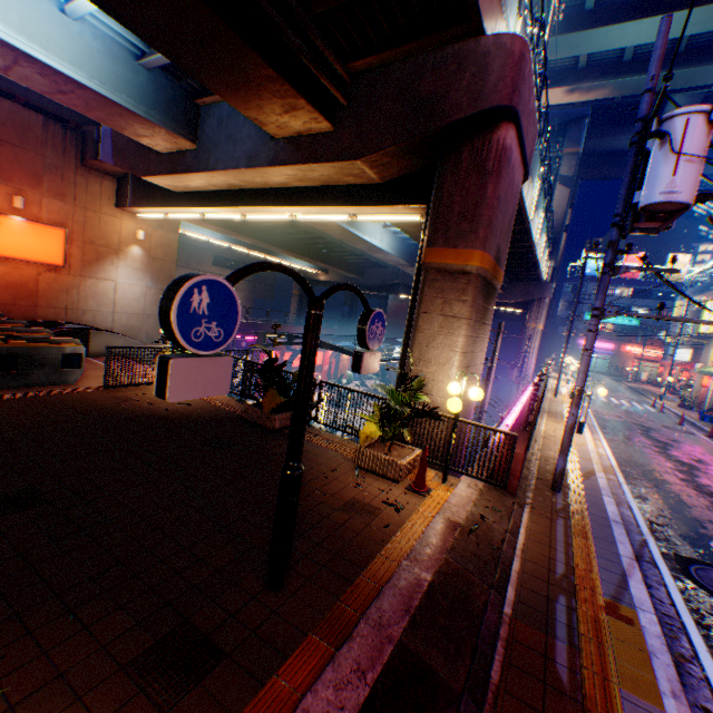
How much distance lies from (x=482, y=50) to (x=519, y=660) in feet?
33.3

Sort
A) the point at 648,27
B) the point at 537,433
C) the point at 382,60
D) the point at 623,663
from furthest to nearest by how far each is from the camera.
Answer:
1. the point at 648,27
2. the point at 537,433
3. the point at 382,60
4. the point at 623,663

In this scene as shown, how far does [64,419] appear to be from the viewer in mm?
7422

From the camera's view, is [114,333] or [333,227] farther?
[333,227]

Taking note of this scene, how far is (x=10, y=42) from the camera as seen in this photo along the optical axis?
7.70 m

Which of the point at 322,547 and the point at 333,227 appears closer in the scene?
the point at 322,547

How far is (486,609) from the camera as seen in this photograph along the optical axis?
168 inches

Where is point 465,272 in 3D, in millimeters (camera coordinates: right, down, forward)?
(2509, -1943, 8234)

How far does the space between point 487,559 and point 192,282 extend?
5340mm

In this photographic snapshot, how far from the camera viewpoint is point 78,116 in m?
15.0

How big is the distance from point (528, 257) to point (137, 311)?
26538 mm

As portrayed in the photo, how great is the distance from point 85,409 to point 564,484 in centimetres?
1145

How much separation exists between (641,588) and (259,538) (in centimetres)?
556

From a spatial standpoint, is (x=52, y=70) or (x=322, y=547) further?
(x=52, y=70)

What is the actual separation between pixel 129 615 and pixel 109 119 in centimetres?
1313

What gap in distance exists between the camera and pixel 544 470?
9.42 metres

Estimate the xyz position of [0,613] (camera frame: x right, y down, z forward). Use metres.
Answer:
(-3.17, 2.28, 3.17)

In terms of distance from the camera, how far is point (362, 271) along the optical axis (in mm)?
44312

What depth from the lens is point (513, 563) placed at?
17.5 ft

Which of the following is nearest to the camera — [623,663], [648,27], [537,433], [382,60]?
[623,663]

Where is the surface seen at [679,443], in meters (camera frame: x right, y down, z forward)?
(14.63, 3.97, 16.17)

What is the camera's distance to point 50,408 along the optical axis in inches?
311

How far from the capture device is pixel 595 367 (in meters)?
63.3
